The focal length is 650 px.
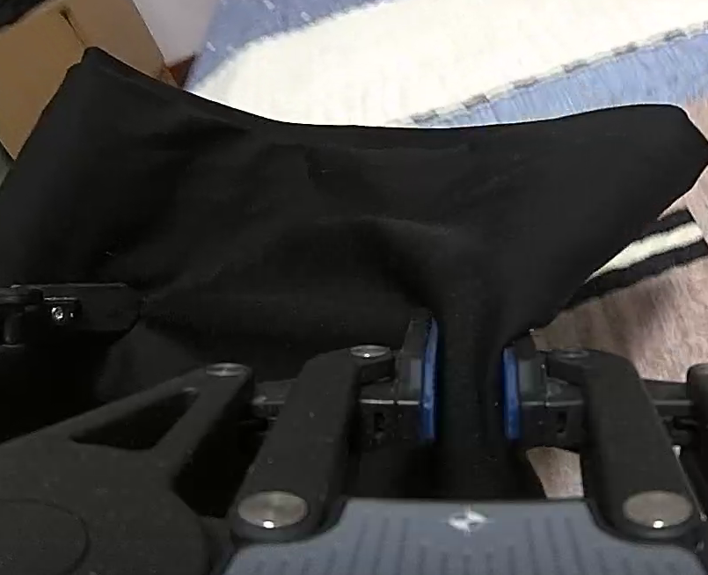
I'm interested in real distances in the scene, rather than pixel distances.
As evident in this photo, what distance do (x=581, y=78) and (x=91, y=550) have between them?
45.1cm

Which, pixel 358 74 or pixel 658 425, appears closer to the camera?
pixel 658 425

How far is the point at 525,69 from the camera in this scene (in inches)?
18.10

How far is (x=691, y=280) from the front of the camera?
296 millimetres

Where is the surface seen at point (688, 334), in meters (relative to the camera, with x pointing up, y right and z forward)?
(-0.027, 0.154, 0.280)

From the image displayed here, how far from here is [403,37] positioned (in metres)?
0.555

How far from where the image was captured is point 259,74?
0.600 metres

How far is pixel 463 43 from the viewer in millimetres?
516

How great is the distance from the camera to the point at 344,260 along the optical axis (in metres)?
0.185

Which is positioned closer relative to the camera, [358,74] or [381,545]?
[381,545]

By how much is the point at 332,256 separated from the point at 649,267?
19.9 cm

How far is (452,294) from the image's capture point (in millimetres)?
149

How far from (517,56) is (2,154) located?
1.550 m

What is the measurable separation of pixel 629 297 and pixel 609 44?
0.239 m

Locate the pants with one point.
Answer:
[331,209]

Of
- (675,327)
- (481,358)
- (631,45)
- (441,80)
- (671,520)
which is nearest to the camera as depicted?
(671,520)

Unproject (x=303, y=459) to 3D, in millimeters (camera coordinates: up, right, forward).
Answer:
(-20, -6, 74)

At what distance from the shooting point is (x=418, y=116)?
46.8 cm

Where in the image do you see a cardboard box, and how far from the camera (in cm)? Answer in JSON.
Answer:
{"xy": [47, 42], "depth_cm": 128.6}
